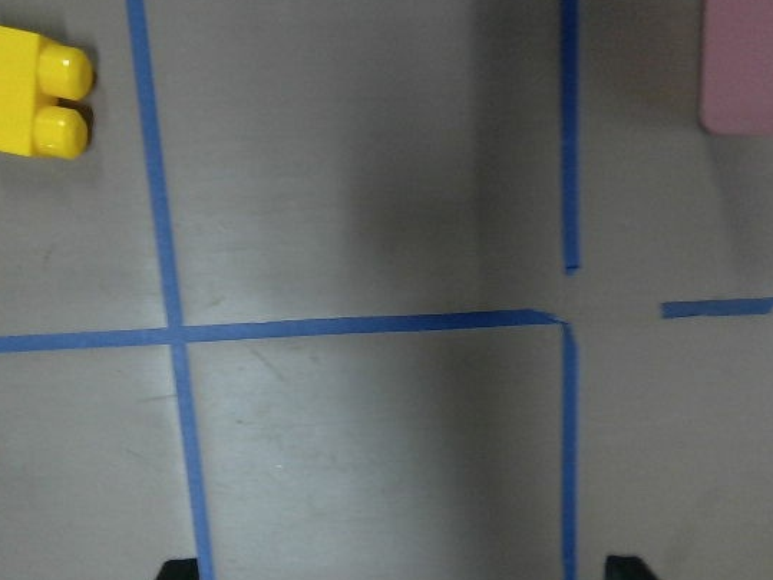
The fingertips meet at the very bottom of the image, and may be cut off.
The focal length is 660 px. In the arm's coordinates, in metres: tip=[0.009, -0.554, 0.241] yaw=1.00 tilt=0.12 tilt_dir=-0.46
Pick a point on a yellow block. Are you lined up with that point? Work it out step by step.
Yellow block: pixel (16, 79)
Spot straight below the gripper: (368, 325)
Error right in the picture ≈ -0.187 m
Error up in the picture ≈ 0.141 m
Picture right, in the arm's axes = (cos(yaw), sin(yaw)) = (cos(1.00), sin(1.00)) = (0.540, 0.841)
Picture up, in the arm's axes = (-sin(yaw), cos(yaw)) = (-0.841, 0.540)
Move = error right × picture right + error up × picture up = -0.187 × (0.540, 0.841) + 0.141 × (-0.841, 0.540) = (-0.220, -0.081) m
Target = tip + move = (0.009, -0.554) + (-0.220, -0.081) = (-0.211, -0.635) m
Distance to move = √((-0.220)² + (-0.081)²) = 0.234 m
Lined up (within 0.02 m)? 0.234 ≥ 0.02, so no
